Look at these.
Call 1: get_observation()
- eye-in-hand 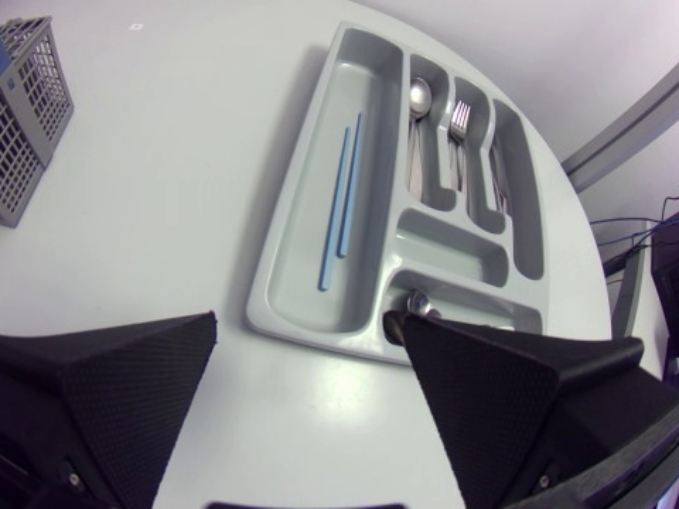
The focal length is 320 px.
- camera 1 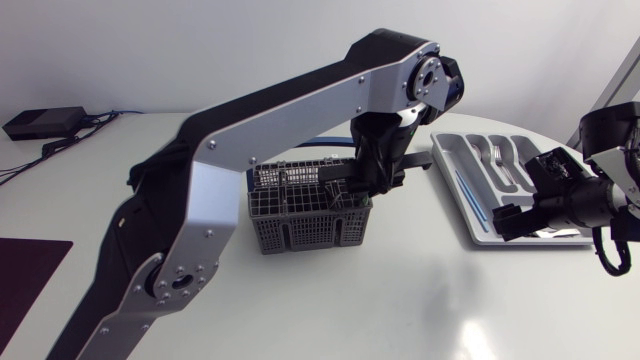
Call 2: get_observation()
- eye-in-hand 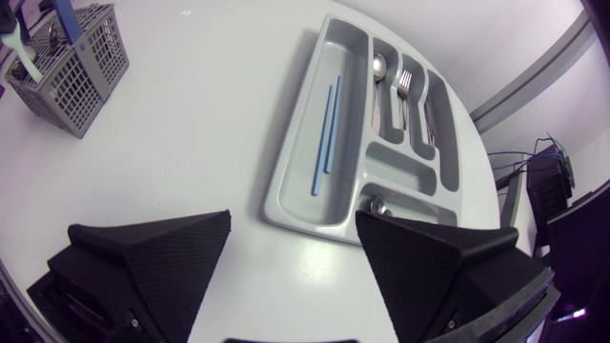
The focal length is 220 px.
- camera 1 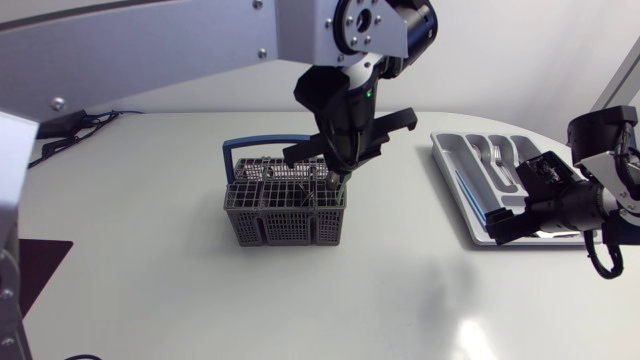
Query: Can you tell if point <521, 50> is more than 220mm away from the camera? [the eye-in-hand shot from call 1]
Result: yes
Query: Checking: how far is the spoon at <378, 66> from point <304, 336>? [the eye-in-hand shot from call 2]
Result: ~431mm
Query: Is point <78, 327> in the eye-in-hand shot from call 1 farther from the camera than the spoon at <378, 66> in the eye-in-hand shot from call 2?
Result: no
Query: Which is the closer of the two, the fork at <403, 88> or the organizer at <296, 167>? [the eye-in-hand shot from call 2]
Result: the organizer
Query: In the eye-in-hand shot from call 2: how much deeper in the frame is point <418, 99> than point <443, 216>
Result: ~74mm
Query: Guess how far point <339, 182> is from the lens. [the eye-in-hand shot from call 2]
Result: ~254mm
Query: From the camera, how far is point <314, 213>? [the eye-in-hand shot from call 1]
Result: ~273mm
